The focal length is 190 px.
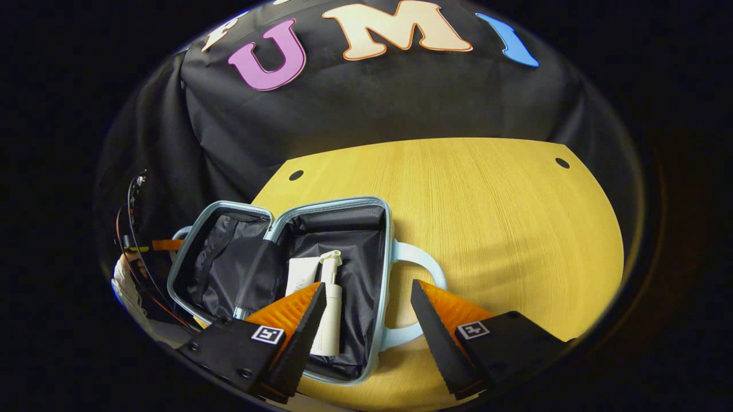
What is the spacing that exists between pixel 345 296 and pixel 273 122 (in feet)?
2.50

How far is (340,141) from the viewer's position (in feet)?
2.16

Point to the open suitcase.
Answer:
(385, 240)

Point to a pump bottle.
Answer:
[330, 303]

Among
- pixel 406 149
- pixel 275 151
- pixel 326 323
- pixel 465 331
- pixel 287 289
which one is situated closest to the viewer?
pixel 465 331

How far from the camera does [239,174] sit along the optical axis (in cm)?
87.4

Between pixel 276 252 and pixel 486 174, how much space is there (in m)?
0.49

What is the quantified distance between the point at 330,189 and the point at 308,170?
19.4cm

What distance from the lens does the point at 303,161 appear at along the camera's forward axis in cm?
69.5

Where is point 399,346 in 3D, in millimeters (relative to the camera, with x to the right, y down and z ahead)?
(42, 199, 173)

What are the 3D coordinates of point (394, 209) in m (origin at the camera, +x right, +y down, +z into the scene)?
(0.057, -0.004, 0.366)

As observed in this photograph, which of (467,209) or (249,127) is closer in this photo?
(467,209)

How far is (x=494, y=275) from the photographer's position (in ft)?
0.69

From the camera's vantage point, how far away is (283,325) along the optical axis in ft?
0.24

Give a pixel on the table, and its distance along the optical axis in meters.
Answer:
(487, 217), 0.287 meters

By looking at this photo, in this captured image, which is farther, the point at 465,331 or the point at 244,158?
the point at 244,158

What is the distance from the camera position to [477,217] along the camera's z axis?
0.29 meters

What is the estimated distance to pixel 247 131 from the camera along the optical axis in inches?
25.86

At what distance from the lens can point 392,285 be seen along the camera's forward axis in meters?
0.26

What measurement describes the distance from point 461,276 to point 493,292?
0.06 meters
